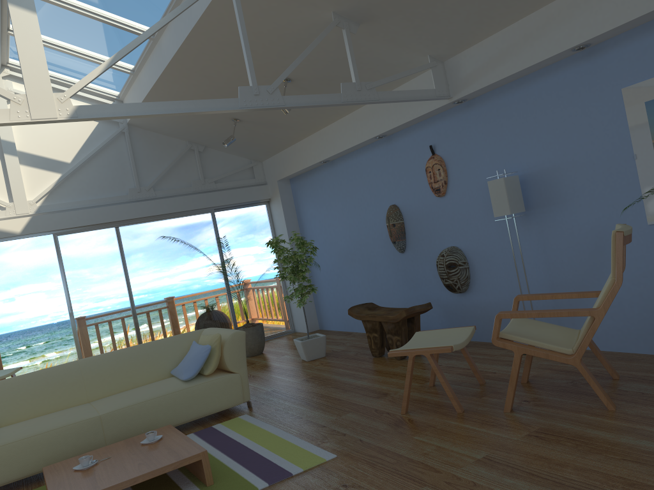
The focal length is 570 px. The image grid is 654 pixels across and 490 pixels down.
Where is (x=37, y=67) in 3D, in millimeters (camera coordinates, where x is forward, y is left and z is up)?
(3284, 1679, 1031)

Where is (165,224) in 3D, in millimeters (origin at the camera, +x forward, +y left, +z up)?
(7541, 2156, 276)

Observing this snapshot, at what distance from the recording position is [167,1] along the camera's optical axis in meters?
5.07

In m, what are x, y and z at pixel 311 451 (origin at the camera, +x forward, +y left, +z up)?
(3.40, 0.09, -1.24)

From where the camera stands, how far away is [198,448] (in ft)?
10.6

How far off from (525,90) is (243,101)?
87.8 inches

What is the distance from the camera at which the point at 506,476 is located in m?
2.62

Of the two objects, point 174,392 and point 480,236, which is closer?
point 174,392

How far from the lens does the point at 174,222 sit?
761cm

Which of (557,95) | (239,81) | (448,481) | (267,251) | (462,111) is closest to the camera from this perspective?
(448,481)

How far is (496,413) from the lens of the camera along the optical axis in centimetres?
345

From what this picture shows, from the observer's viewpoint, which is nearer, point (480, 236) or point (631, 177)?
point (631, 177)

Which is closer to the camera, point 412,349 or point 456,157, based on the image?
point 412,349

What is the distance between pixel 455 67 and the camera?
4793mm

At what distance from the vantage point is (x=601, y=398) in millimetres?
3155

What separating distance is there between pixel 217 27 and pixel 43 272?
388 inches

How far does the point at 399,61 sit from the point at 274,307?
4.38m

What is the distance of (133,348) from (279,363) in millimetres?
1811

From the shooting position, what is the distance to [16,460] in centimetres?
376

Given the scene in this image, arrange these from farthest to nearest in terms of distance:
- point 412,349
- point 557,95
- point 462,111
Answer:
point 462,111, point 557,95, point 412,349

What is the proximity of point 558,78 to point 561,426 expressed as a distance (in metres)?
2.55

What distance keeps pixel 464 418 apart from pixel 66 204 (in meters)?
5.55

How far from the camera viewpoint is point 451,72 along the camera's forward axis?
484cm
